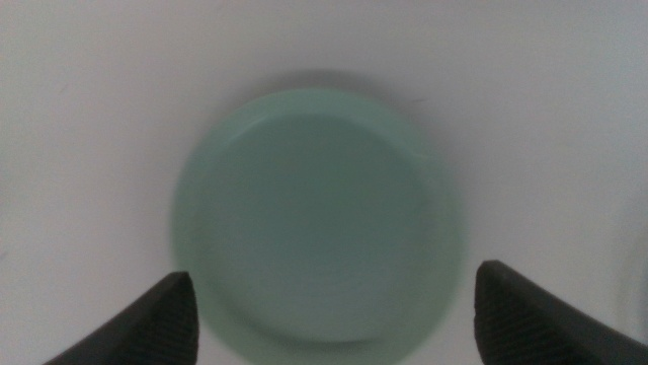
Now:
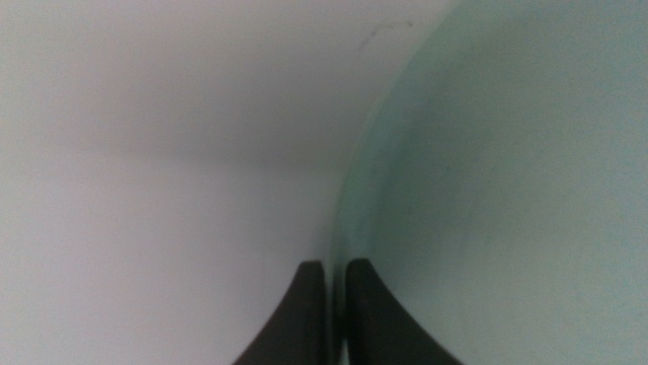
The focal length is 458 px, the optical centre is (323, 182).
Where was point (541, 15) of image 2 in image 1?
[284, 137]
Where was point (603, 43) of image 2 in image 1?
[314, 145]
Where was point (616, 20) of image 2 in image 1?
[318, 135]
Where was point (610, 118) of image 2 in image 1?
[322, 175]
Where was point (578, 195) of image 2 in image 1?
[313, 210]
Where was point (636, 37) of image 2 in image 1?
[328, 140]
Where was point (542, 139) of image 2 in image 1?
[293, 187]
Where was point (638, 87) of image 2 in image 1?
[333, 161]
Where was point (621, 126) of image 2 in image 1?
[328, 178]
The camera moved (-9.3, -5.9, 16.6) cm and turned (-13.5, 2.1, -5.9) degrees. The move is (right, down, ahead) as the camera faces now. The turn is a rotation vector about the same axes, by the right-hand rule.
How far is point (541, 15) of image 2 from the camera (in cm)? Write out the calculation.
Match in image 1: (284, 137)
Lens distortion: small
With the camera's turn undone = (284, 137) rotated by (13.5, -2.1, 5.9) degrees = (275, 18)
Shift in x = 275 − 541 = -266 px
Pixels from centre = 275 − 323 = -48 px
Depth = (focal length × move right − pixels from centre × move ahead) / shift = (458 × (-9.3) − (-48) × 16.6) / (-266) = (-4259.4 − (-796.8)) / (-266) = -3462.6 / (-266) = 13.0 cm
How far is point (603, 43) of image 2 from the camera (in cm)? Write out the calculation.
Match in image 1: (314, 145)
Lens distortion: small
With the camera's turn undone = (314, 145) rotated by (13.5, -2.1, 5.9) degrees = (306, 31)
Shift in x = 306 − 603 = -297 px
Pixels from centre = 306 − 323 = -17 px
Depth = (focal length × move right − pixels from centre × move ahead) / shift = (458 × (-9.3) − (-17) × 16.6) / (-297) = (-4259.4 − (-282.2)) / (-297) = -3977.2 / (-297) = 13.4 cm
